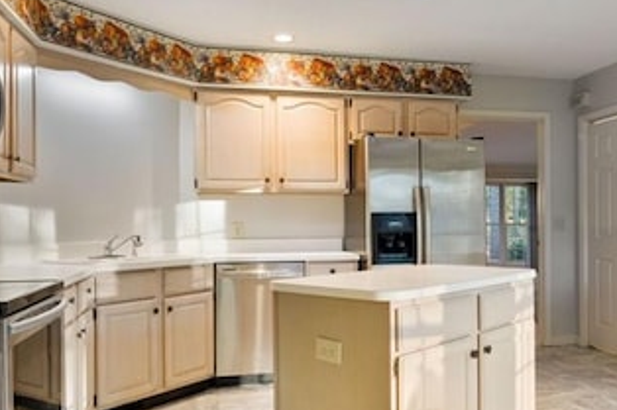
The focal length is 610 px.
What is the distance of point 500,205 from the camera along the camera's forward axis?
411 inches

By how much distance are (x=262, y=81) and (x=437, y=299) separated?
9.62 ft

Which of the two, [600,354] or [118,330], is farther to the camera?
[600,354]

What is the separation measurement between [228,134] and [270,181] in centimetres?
46

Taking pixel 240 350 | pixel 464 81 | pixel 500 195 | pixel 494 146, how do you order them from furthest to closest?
pixel 500 195 → pixel 494 146 → pixel 464 81 → pixel 240 350

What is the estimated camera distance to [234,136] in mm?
4651

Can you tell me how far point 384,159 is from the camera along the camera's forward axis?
442 cm

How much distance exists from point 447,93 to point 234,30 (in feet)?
5.90

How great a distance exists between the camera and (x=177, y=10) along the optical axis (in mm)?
3892

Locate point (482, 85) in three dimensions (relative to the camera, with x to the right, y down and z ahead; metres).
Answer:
(1.54, -1.05, 5.20)

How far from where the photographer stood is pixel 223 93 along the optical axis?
15.3 feet

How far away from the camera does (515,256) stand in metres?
10.7

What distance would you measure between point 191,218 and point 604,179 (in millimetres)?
3395

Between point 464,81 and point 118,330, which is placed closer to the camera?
point 118,330

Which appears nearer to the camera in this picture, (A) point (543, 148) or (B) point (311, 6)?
(B) point (311, 6)

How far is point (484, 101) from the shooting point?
5.19 meters

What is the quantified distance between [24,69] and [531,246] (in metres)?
9.19

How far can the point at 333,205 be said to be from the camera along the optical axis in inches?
196

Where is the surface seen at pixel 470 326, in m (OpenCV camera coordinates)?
(0.64, 0.48, 2.31)

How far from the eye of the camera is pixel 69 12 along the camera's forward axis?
382 cm

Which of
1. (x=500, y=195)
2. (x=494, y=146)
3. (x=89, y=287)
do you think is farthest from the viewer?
(x=500, y=195)

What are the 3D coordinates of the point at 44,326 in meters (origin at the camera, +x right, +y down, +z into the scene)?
(-0.94, 0.45, 2.33)

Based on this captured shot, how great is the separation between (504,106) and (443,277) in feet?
10.7
